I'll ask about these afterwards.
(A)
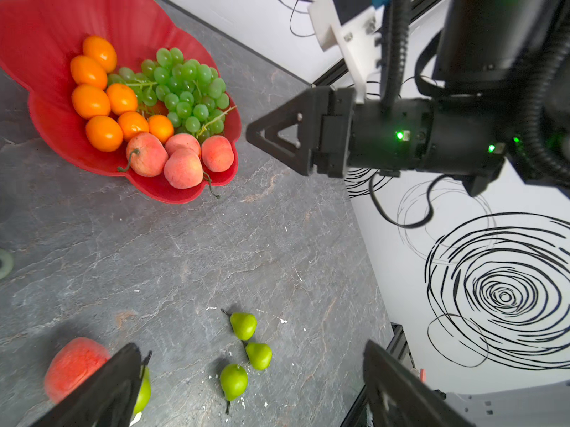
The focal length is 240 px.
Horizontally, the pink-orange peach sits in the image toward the left.
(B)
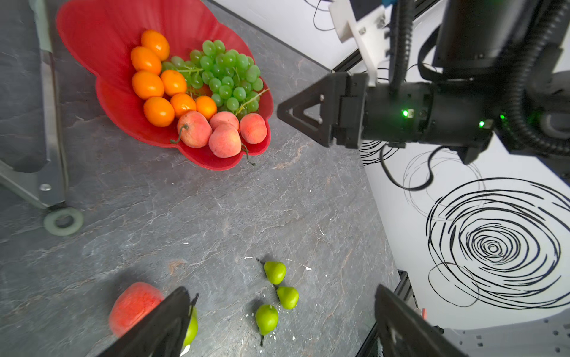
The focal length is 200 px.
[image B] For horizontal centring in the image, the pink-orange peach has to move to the right.
